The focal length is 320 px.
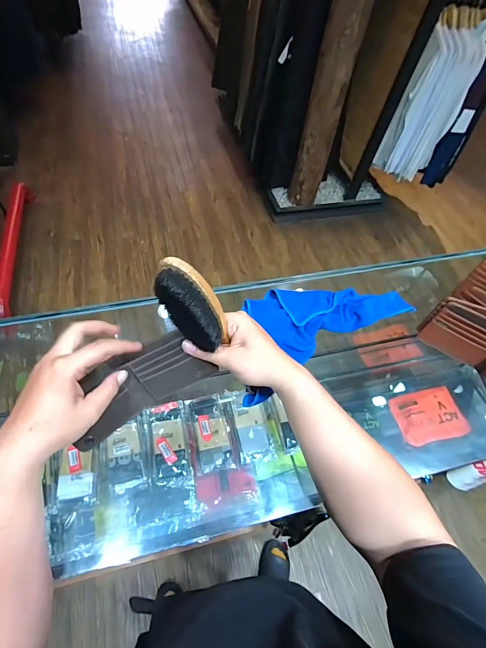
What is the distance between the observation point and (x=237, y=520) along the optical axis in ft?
3.272

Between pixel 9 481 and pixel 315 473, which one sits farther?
pixel 315 473

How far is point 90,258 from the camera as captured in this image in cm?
236.2

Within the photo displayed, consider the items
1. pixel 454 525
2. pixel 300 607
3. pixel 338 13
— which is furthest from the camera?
pixel 338 13

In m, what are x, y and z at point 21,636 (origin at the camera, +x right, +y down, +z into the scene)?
(-0.217, 0.304, 0.275)

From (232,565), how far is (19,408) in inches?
57.00

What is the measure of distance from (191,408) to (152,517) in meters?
0.373

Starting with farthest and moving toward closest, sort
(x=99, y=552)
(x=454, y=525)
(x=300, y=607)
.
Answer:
(x=454, y=525)
(x=99, y=552)
(x=300, y=607)

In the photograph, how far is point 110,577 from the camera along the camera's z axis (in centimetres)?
129.6

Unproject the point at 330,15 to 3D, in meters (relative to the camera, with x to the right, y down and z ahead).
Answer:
(0.486, -1.750, 2.076)

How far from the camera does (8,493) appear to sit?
0.286m

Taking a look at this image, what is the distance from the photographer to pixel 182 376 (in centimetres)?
44.3

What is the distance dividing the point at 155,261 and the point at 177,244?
0.804 ft

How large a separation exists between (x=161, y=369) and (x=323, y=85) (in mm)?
2506

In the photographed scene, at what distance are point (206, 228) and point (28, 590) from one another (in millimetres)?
2650

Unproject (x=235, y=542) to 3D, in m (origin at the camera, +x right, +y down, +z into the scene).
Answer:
(-0.040, 1.002, 1.403)

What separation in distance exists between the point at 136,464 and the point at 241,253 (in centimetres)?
201.9

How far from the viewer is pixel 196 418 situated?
0.900m

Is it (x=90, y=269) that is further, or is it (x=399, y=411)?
(x=90, y=269)

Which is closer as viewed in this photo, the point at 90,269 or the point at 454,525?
the point at 454,525

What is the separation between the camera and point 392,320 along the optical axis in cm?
206.6

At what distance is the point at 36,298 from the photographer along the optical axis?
2117 millimetres

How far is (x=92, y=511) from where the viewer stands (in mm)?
897
